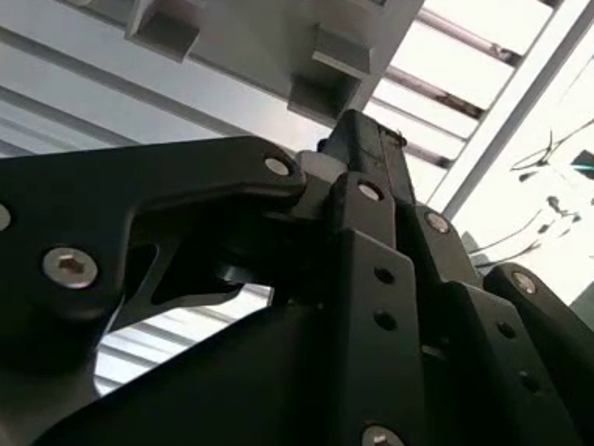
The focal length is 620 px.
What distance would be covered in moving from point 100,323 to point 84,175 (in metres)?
0.025

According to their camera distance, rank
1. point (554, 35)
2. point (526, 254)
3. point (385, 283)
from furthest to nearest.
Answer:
1. point (526, 254)
2. point (554, 35)
3. point (385, 283)

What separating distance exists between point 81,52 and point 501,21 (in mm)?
251

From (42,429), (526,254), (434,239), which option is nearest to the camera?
(42,429)

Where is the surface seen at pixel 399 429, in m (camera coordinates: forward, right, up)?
(0.068, 0.011, -0.022)

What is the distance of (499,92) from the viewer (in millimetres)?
370

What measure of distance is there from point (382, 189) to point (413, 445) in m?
0.066

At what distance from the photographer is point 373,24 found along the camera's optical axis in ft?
1.126

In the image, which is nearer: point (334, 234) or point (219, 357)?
point (219, 357)

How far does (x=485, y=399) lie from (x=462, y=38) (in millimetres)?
306

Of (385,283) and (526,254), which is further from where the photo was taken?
(526,254)

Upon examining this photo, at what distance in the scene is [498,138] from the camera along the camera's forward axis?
15.37 inches

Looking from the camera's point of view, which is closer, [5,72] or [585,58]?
[585,58]

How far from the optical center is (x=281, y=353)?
0.263 feet

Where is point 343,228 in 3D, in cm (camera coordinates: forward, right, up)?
(10.1, 0.8, -0.1)

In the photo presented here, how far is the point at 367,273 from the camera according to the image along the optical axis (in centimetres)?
9.1

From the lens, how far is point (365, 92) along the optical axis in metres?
0.368

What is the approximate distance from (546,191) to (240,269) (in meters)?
1.371

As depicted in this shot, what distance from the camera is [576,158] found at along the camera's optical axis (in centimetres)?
130.5

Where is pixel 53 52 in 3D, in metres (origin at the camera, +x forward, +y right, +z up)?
(0.376, -0.149, 0.105)

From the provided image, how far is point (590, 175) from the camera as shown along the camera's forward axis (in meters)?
1.307

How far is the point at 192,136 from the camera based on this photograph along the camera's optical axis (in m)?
0.403

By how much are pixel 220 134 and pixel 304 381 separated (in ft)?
1.101
